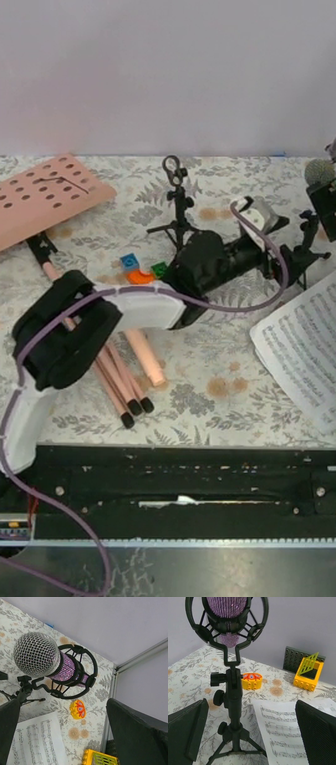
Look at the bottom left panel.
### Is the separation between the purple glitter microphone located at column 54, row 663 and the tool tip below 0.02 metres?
Nope

